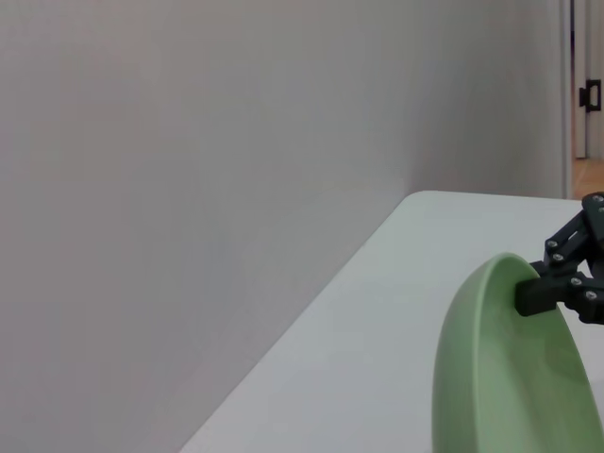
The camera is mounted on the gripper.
From the look of it, the surface at (453, 23) is 82 centimeters from the camera.
The 3D distance between the surface at (211, 402) and the surface at (595, 40) comes to 211 centimeters.
Measured in 3D, the distance from the surface at (407, 274) to the surface at (453, 23) is 41 centimeters.
Of the surface at (407, 274) and the surface at (540, 48), the one with the larger depth is the surface at (540, 48).
From the lens, the surface at (211, 402) is about 49 centimeters away.
When the surface at (595, 40) and the surface at (203, 181) are compared by camera distance, the farther is the surface at (595, 40).
The straight-line distance between the surface at (540, 48) and the surface at (224, 15) is 93 centimeters.
The surface at (224, 15) sits 46 centimeters from the camera.
